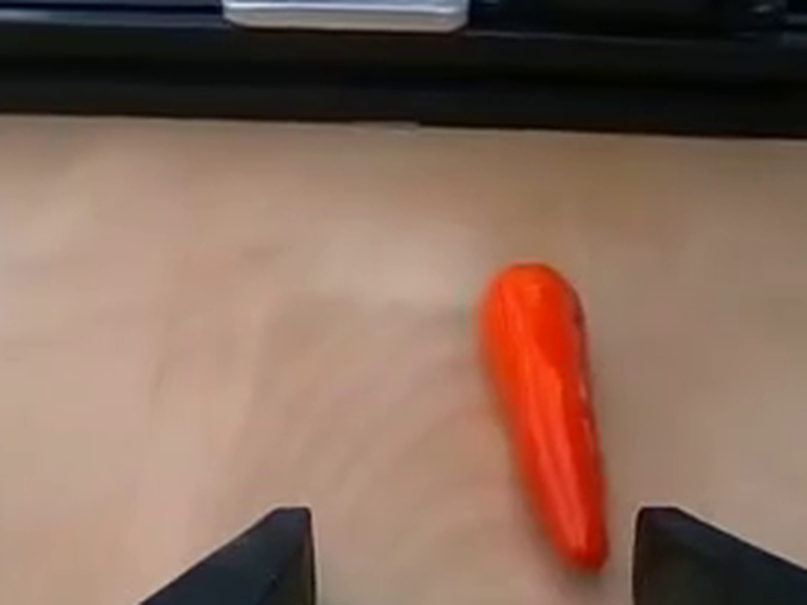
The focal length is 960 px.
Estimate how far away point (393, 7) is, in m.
0.192
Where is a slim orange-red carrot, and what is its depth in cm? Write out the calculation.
Location: (532, 303)
Edges: (506, 424), (592, 413)
Size in the image = √((592 − 506)² + (424 − 413)²) = 87 px
True size ≈ 1.2 cm
Depth = focal length × true size / size in the image = 960 × 1.2 / 87 = 13.2 cm
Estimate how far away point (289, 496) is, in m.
0.133
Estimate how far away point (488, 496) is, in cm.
13.3
